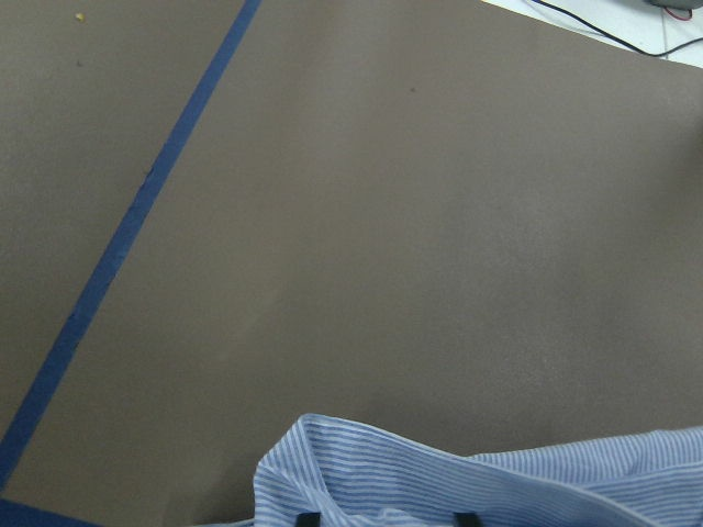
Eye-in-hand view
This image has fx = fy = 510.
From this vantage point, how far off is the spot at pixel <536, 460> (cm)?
about 21.0cm
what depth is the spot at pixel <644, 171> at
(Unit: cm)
about 34.1cm
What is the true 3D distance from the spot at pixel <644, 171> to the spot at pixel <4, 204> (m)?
about 0.378m
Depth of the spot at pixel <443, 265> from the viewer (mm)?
about 279mm
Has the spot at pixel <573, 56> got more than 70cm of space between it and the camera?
no
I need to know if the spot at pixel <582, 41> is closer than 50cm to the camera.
yes
